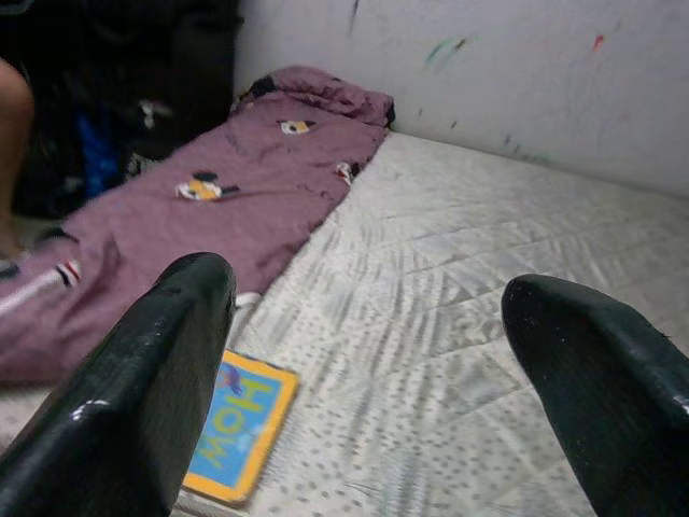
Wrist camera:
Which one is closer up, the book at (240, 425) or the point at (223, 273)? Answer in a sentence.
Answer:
In this photo, of the book at (240, 425) and the point at (223, 273), the one closer to the camera is the point at (223, 273).
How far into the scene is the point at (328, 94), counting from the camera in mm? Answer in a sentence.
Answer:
Looking through the camera, the point at (328, 94) is about 1402 millimeters away.
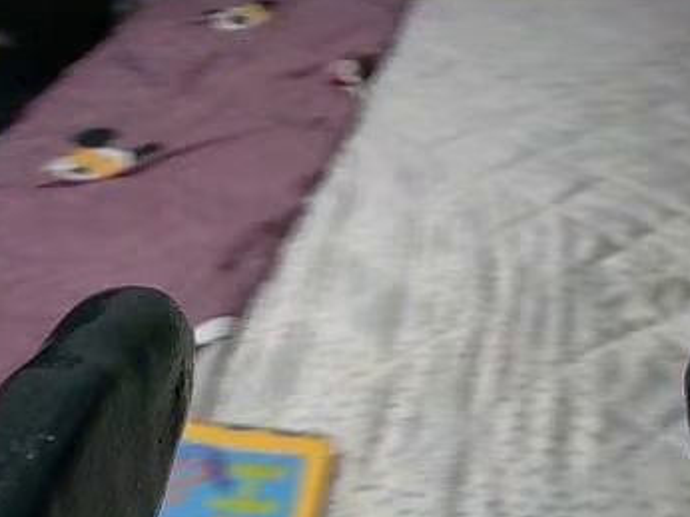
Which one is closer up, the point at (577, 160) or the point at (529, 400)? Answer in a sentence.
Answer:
In this photo, of the point at (577, 160) and the point at (529, 400), the one closer to the camera is the point at (529, 400).
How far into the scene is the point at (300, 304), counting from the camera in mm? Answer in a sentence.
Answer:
Looking through the camera, the point at (300, 304) is about 698 millimeters away.
